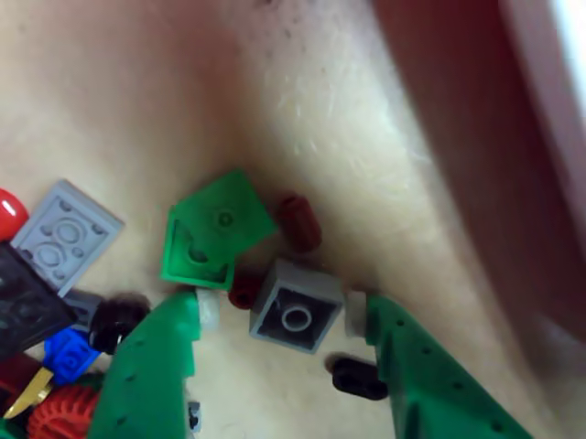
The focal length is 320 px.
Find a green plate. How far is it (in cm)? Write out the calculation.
Position in the image: (217, 234)
Opposite edges: (205, 186), (244, 251)
Size in the image = sqrt((244 - 205)**2 + (251 - 186)**2) = 76 px
Real size ~ 2.5 cm
Distance = focal length * real size / size in the image = 320 * 2.5 / 76 = 10.5 cm
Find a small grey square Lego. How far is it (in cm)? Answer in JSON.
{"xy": [297, 316], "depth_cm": 11.3}
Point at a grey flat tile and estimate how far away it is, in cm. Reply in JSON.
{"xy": [67, 234], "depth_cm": 11.1}
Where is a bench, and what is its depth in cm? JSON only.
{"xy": [385, 164], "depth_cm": 10.6}
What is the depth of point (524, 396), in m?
0.143
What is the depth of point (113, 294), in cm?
12.5
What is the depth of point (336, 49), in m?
0.093
